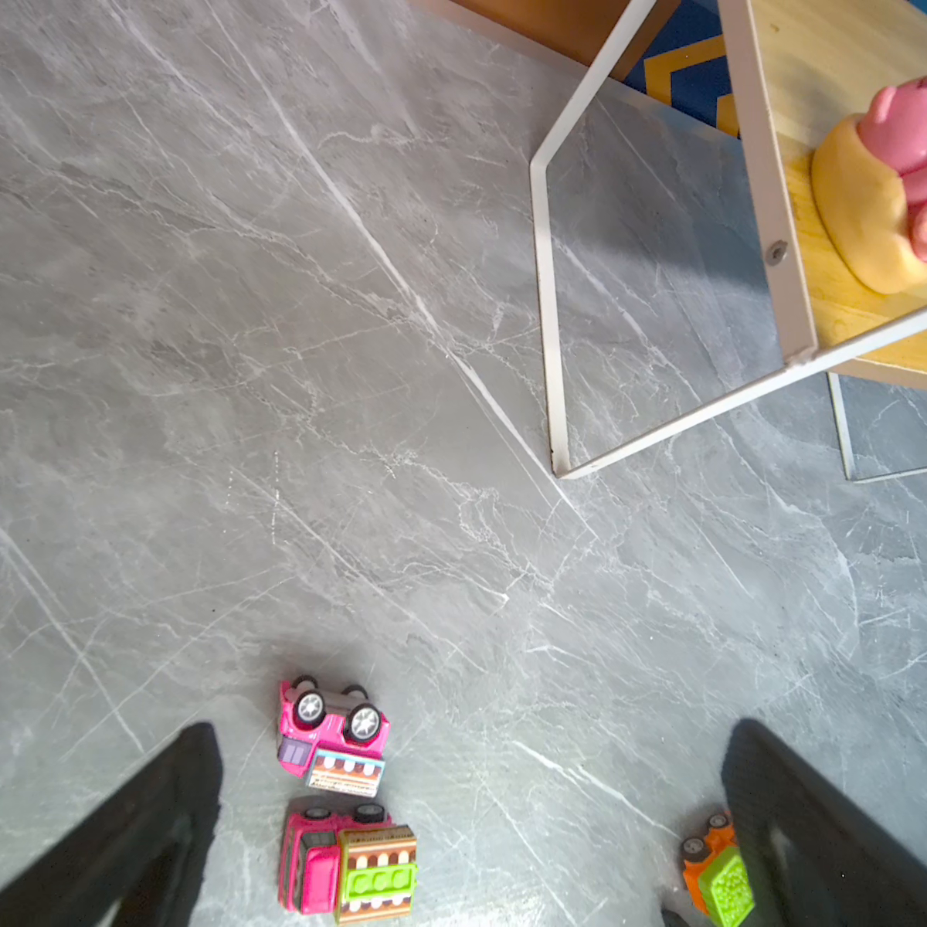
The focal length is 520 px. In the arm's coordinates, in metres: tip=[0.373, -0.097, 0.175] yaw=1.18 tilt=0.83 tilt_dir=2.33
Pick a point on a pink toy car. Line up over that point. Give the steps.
Pink toy car: at (334, 728)
Going straight down, the gripper lands at: (326, 670)
Gap right in the picture ≈ 0.000 m
Gap up in the picture ≈ -0.018 m
Picture right, in the arm's axes = (cos(yaw), sin(yaw)) = (cos(1.18), sin(1.18)) = (0.381, 0.925)
Picture up, in the arm's axes = (-sin(yaw), cos(yaw)) = (-0.925, 0.381)
Move = gap right × picture right + gap up × picture up = 0.000 × (0.381, 0.925) + (-0.018) × (-0.925, 0.381) = (0.017, -0.007) m
Goal = tip + move = (0.373, -0.097) + (0.017, -0.007) = (0.390, -0.104) m
Length of the move = √(0.017² + (-0.007)²) = 0.018 m
Lined up before the move (within 0.02 m)? 0.018 < 0.02, so yes
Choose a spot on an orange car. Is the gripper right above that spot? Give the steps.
Orange car: at (714, 874)
Going straight down, the gripper lands at: (326, 670)
Gap right in the picture ≈ 0.200 m
Gap up in the picture ≈ -0.099 m
Picture right, in the arm's axes = (cos(yaw), sin(yaw)) = (cos(1.18), sin(1.18)) = (0.381, 0.925)
Picture up, in the arm's axes = (-sin(yaw), cos(yaw)) = (-0.925, 0.381)
Move = gap right × picture right + gap up × picture up = 0.200 × (0.381, 0.925) + (-0.099) × (-0.925, 0.381) = (0.168, 0.147) m
Goal = tip + move = (0.373, -0.097) + (0.168, 0.147) = (0.541, 0.050) m
Length of the move = √(0.168² + 0.147²) = 0.223 m
Lined up (within 0.02 m)? 0.223 ≥ 0.02, so no
